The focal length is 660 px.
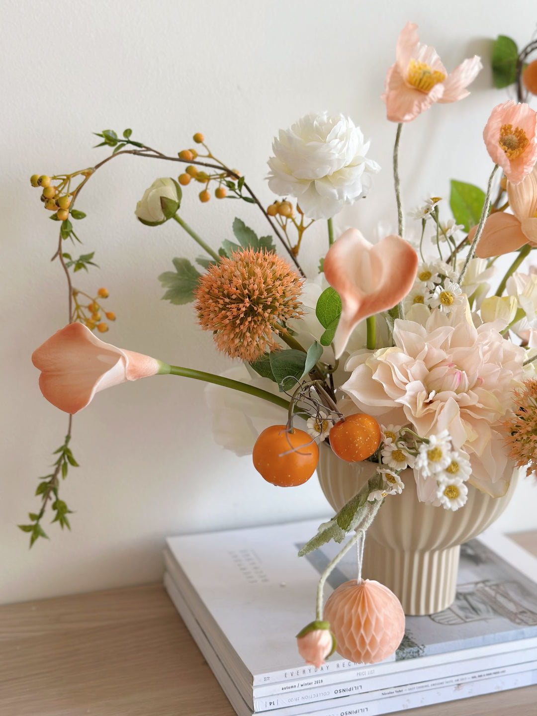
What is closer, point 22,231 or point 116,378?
point 116,378

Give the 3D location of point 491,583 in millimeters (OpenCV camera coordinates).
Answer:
(254, 258, 755)

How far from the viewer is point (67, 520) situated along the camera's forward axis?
0.75 meters

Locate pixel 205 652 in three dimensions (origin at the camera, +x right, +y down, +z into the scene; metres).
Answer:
(-0.06, 0.30, 0.67)

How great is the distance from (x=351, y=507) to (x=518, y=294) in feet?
0.83

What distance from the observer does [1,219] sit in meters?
0.69

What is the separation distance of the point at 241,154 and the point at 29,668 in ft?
1.93

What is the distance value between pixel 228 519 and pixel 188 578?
0.14m

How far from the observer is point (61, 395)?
1.64 feet

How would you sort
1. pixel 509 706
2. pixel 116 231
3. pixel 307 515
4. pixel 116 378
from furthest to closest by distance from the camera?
pixel 307 515 > pixel 116 231 > pixel 509 706 > pixel 116 378

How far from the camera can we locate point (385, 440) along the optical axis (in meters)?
0.54

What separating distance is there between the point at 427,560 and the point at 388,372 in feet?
0.78

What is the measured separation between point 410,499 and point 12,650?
44 centimetres

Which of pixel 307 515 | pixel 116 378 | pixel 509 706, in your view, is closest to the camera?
pixel 116 378

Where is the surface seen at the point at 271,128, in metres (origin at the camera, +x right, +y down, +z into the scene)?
(0.00, -0.27, 0.77)

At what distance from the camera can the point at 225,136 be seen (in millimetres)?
754

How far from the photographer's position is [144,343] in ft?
2.53

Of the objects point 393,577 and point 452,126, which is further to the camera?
point 452,126

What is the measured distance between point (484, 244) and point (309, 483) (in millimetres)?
419

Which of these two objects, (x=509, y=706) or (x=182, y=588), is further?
(x=182, y=588)

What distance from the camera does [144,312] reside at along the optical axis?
0.76 m

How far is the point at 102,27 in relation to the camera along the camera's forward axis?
2.24 feet

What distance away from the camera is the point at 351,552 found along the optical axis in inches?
31.5
